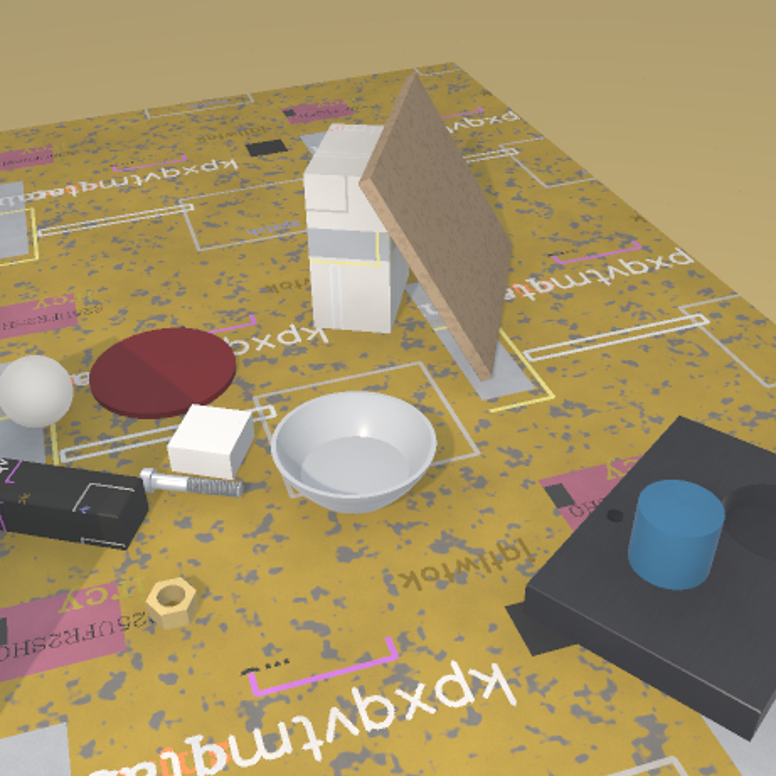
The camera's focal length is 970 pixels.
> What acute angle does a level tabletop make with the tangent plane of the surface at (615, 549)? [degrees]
0
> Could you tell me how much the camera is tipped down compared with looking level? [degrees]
37
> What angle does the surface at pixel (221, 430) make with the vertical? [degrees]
90
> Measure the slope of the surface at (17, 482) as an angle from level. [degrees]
0
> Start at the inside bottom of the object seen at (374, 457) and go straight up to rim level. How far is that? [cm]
1.9
